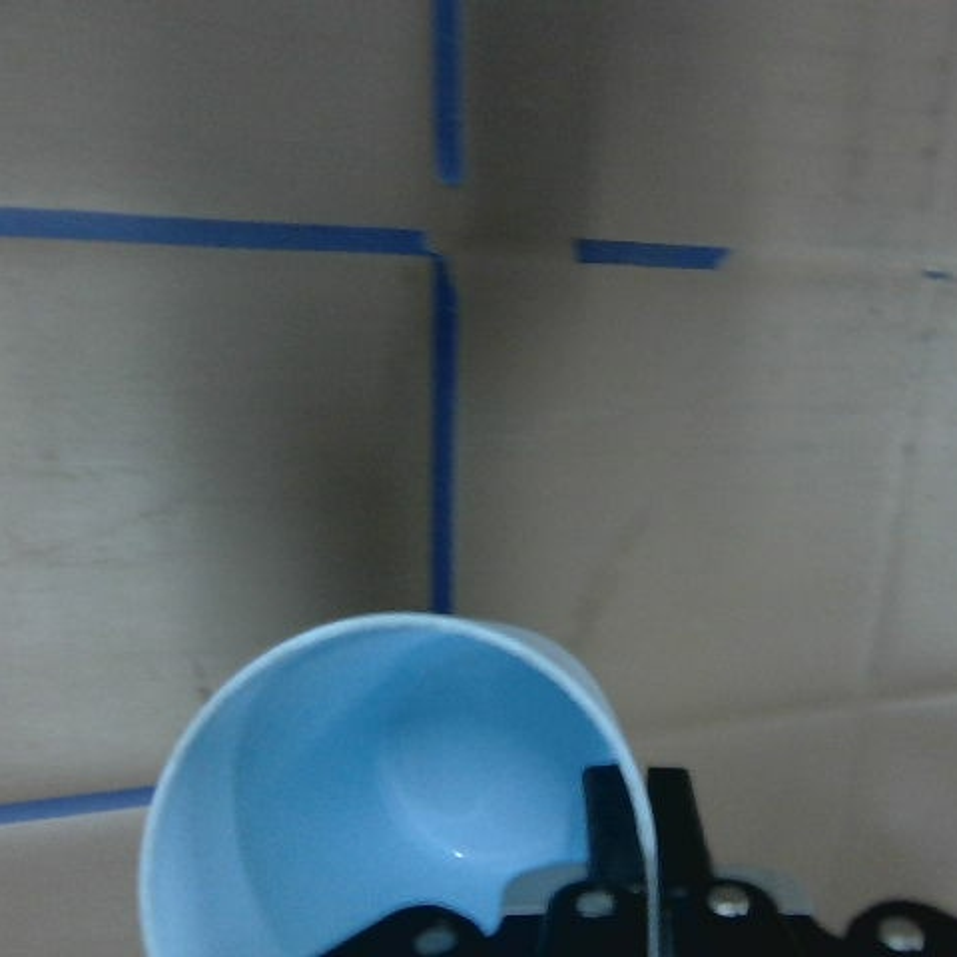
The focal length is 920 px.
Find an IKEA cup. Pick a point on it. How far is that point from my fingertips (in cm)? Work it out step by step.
Where the fingertips would meet: pixel (646, 813), depth: about 16.0 cm
IKEA cup: pixel (385, 766), depth: about 20.3 cm
Forward = object depth - fingertip depth = 20.3 - 16.0 = 4.3 cm
Right of the fingertips: about -5.4 cm
Down from the fingertips: about 0.5 cm
Distance = sqrt(forward^2 + right^2 + down^2) = sqrt(4.3^2 + (-5.4)^2 + 0.5^2) = 6.9 cm
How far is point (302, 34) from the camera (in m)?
0.336
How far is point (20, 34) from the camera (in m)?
0.308
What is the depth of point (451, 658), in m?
0.199
